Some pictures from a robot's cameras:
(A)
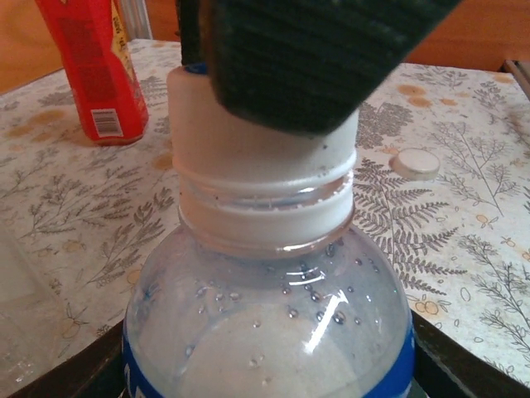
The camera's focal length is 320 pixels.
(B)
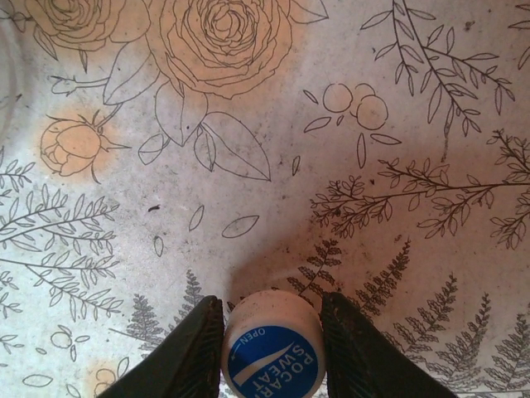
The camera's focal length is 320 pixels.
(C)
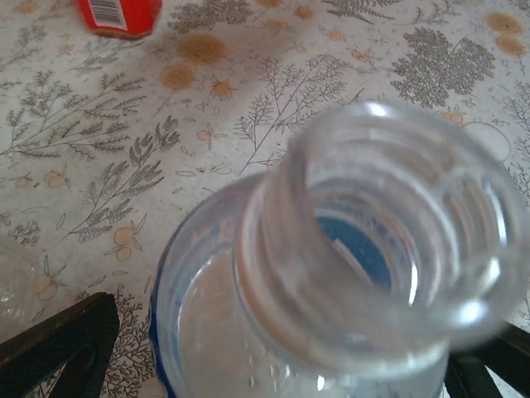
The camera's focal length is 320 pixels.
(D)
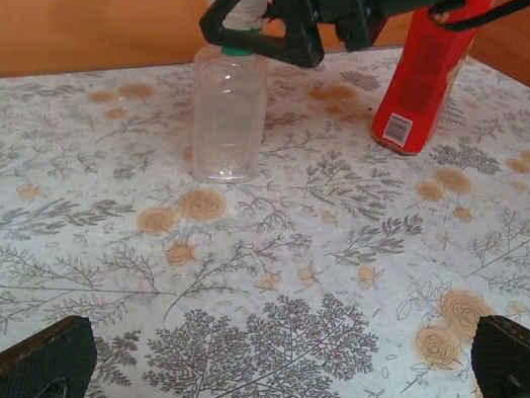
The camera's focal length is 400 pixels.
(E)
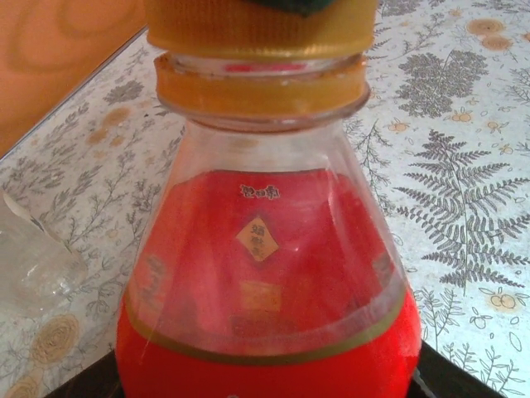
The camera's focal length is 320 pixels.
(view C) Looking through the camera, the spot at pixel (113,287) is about 17.4 centimeters away.
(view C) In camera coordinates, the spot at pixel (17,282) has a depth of 17.1 centimeters.
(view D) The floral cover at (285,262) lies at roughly 29.6 centimeters from the camera.
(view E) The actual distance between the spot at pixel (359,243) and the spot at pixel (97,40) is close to 59.2 centimeters.
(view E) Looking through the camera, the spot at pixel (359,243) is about 25.4 centimeters away.
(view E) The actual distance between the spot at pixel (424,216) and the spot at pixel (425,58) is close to 23.0 centimeters.
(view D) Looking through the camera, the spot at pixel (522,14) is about 67.3 centimeters away.
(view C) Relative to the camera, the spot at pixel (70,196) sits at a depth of 19.9 centimeters.
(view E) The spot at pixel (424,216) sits 25.2 centimeters from the camera.
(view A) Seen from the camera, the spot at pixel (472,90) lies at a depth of 45.4 centimeters.
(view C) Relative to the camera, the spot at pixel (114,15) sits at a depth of 25.5 centimeters.
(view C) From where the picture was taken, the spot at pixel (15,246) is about 18.0 centimeters away.
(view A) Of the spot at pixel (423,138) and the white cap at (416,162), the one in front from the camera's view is the white cap at (416,162).
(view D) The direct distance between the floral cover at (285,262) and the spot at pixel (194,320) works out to 8.1 centimeters.
